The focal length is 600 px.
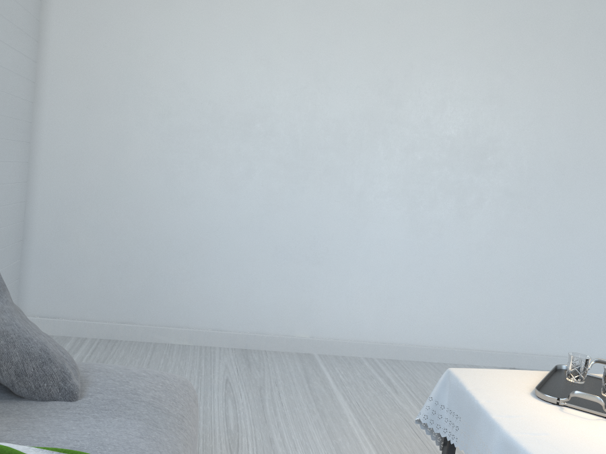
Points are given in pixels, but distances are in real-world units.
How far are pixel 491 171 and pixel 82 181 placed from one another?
3.36 m

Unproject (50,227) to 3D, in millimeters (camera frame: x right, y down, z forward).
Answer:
(-1927, 1, 4610)

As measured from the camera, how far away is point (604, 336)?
17.9ft

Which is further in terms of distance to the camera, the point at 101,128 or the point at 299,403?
the point at 101,128

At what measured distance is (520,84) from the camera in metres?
5.08

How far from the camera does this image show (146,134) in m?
4.65

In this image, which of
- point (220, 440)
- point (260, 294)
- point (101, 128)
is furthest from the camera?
point (260, 294)

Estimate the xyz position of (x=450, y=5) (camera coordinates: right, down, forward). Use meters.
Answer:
(1.21, -1.82, 4.92)

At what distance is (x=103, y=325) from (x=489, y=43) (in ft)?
12.8

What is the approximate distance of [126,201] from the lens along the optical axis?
468 centimetres

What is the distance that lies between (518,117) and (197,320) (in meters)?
3.21

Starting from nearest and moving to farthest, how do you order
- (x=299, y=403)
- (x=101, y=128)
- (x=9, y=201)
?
(x=299, y=403), (x=9, y=201), (x=101, y=128)

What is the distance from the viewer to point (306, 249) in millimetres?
4937

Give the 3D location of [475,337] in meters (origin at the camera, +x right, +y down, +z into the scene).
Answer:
(1.53, 0.99, 5.25)

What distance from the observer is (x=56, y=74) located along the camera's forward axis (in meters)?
4.51

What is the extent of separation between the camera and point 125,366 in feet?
8.79

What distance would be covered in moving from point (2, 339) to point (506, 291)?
4242 mm

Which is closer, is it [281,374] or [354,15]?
[281,374]

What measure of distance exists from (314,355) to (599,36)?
12.1ft

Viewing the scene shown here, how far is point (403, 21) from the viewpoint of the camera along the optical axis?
4.87 meters

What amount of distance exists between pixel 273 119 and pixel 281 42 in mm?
606

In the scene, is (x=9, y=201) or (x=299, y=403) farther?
(x=9, y=201)

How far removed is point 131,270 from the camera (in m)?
4.74
